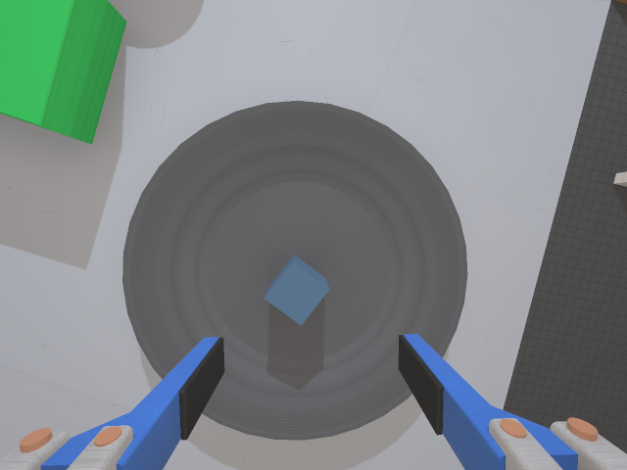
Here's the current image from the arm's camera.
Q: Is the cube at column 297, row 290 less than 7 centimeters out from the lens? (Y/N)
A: N.
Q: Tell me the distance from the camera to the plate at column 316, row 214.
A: About 20.1 centimeters.
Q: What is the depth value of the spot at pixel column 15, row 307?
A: About 19.9 centimeters.
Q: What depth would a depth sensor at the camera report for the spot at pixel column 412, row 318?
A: About 20.3 centimeters.
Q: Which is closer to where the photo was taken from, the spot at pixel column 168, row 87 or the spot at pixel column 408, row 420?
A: The spot at pixel column 168, row 87.
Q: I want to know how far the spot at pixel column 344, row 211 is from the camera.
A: About 20.2 centimeters.
